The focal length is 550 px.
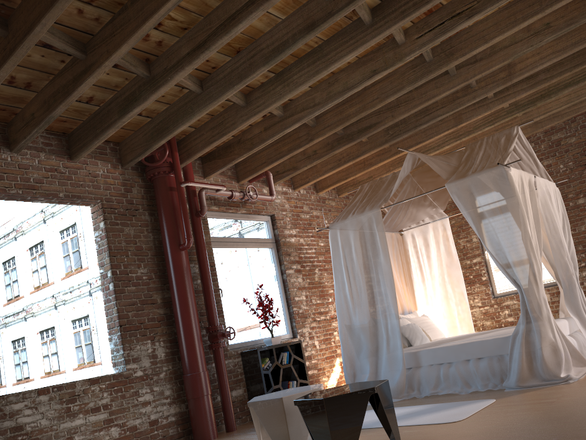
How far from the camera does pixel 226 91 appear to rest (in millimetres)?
5217

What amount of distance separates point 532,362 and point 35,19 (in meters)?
4.84

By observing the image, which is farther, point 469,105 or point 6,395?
point 469,105

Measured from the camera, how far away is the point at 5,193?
5259 mm

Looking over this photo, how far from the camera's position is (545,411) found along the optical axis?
12.3ft

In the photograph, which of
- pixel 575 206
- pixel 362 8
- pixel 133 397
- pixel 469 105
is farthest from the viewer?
pixel 575 206

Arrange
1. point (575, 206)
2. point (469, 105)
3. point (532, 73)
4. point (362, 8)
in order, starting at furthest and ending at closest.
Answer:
1. point (575, 206)
2. point (469, 105)
3. point (532, 73)
4. point (362, 8)

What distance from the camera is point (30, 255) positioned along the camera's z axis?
29.9 m

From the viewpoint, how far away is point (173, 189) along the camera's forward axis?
6.31 metres

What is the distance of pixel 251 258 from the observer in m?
7.51

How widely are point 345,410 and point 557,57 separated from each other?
4.92 m

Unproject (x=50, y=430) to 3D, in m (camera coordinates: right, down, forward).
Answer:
(-2.14, 1.86, 4.85)

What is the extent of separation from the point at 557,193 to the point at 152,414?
526 centimetres

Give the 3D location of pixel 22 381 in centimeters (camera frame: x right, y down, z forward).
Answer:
(-1471, 879, 3019)

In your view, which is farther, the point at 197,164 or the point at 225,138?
the point at 197,164

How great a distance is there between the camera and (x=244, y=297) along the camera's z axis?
23.6 ft

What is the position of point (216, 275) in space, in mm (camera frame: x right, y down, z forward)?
(-943, 693, 6826)

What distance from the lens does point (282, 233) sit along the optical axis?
8.01m

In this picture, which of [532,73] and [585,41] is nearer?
[585,41]

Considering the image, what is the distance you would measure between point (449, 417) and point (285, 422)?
1.43 meters

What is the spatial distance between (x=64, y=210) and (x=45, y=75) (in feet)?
80.8

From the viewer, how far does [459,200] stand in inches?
219

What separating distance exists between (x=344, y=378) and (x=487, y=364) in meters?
3.26
